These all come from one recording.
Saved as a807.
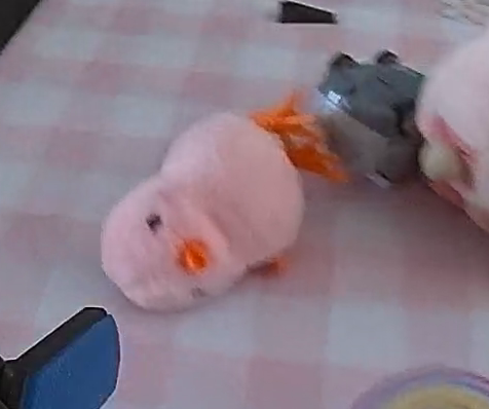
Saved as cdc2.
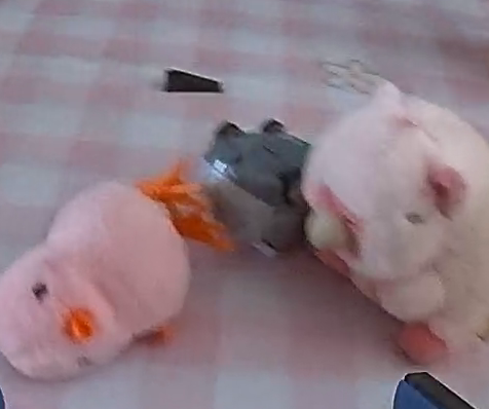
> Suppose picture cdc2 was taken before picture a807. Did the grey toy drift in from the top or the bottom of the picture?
The bottom.
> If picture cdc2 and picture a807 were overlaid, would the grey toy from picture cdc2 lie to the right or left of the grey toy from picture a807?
Left.
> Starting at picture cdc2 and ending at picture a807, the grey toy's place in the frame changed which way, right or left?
Right.
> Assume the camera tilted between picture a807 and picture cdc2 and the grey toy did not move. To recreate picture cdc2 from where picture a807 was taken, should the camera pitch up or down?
Up.
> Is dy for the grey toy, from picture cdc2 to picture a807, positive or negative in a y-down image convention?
Negative.
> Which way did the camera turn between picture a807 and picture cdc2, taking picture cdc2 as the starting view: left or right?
Left.
